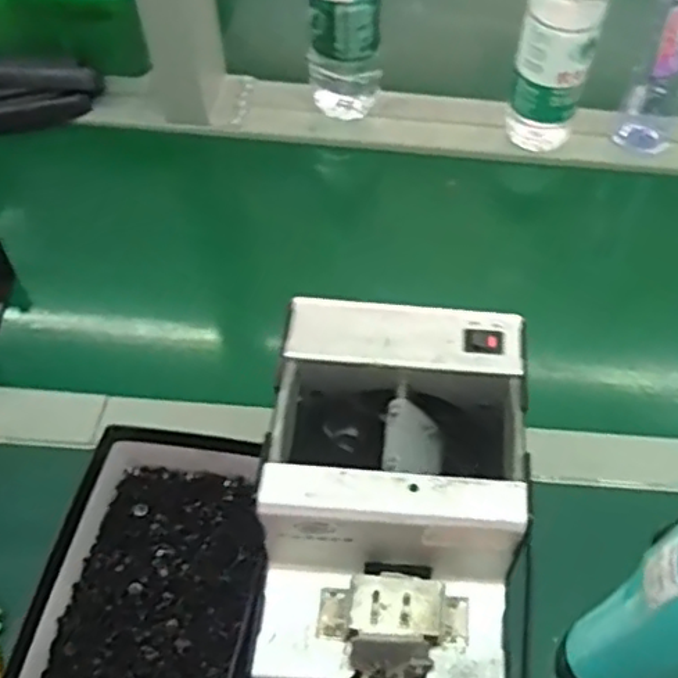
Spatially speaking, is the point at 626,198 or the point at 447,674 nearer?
the point at 447,674

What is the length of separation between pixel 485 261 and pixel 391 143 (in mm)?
243

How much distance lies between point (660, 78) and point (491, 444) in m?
0.427

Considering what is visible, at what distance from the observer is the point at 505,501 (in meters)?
0.342

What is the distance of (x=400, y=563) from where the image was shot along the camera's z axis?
1.278 feet

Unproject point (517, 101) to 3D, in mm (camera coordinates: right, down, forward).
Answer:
(167, -215, 699)

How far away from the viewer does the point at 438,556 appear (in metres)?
0.389

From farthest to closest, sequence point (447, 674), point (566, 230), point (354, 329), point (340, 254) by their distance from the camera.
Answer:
point (340, 254) > point (566, 230) > point (354, 329) > point (447, 674)

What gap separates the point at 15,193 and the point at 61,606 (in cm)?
54.5

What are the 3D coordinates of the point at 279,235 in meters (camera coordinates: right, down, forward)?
(-0.066, -0.124, 0.952)

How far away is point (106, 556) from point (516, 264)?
609 mm

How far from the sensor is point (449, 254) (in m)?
0.926

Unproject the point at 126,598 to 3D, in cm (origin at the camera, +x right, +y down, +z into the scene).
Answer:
(-11.9, 15.0, 45.6)

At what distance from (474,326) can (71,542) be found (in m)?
0.259

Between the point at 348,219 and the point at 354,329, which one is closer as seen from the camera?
the point at 354,329

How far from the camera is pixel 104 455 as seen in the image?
0.485 metres

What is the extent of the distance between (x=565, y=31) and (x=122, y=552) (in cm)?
52.5

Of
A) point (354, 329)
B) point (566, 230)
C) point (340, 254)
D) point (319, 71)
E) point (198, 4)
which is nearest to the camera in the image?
point (354, 329)

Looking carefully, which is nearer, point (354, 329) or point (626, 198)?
point (354, 329)

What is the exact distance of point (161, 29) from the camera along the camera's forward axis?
691 mm

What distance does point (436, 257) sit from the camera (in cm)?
93.2

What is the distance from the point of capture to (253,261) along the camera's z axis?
97.7 centimetres

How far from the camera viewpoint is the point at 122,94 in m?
0.780
